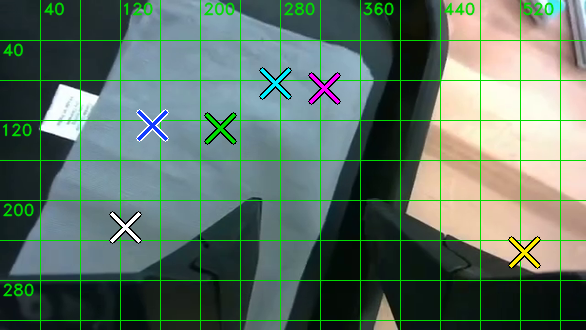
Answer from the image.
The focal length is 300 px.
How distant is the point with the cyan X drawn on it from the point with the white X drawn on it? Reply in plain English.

9.6 cm

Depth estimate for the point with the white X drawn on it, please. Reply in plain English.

Approximately 13.0 cm.

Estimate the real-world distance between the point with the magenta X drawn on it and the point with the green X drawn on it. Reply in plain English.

Estimated: 5.6 cm.

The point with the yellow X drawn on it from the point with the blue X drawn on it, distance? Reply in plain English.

Approximately 20.5 cm.

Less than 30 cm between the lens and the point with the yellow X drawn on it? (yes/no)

Yes.

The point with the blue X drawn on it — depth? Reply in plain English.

That's 14.1 cm.

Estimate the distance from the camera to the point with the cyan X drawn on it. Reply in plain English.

Looks like 15.1 cm.

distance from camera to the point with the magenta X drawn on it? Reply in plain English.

Somewhere near 15.1 cm.

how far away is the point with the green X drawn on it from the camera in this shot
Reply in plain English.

14.3 cm or so.

